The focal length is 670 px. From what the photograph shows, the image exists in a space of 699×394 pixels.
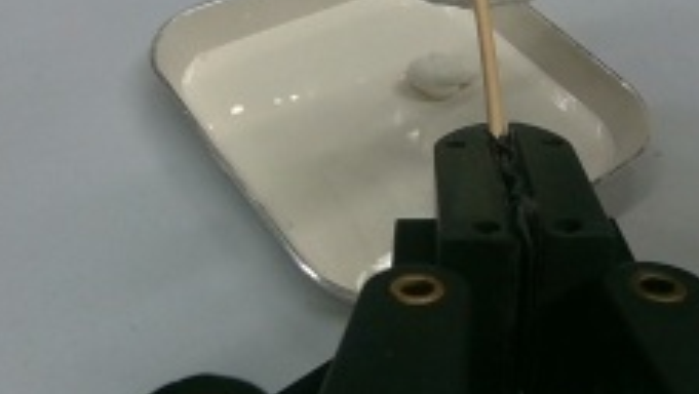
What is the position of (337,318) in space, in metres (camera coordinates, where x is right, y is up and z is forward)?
(-0.003, -0.037, 0.209)

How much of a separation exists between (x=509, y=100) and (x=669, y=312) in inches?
8.38

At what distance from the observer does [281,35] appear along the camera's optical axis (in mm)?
285

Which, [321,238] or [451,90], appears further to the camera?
[451,90]

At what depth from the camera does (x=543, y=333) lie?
7.8 centimetres

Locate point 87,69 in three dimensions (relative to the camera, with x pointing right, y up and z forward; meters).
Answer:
(-0.100, 0.050, 0.271)

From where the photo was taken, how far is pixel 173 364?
0.655 ft

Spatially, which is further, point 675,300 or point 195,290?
point 195,290

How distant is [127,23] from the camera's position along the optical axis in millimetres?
289

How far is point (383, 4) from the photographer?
0.30 meters

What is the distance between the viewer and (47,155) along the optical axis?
244 mm

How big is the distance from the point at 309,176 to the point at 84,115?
0.09 metres

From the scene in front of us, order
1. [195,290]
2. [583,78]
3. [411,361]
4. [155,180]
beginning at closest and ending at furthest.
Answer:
[411,361] → [195,290] → [155,180] → [583,78]

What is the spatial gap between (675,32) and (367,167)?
0.589 feet

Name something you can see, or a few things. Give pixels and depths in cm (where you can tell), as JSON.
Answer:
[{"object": "thin wooden skewer", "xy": [491, 75]}, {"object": "white tray", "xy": [254, 189], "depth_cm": 23.6}]

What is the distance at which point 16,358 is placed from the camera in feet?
0.66

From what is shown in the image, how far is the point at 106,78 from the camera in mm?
269

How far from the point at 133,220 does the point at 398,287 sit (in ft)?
0.57
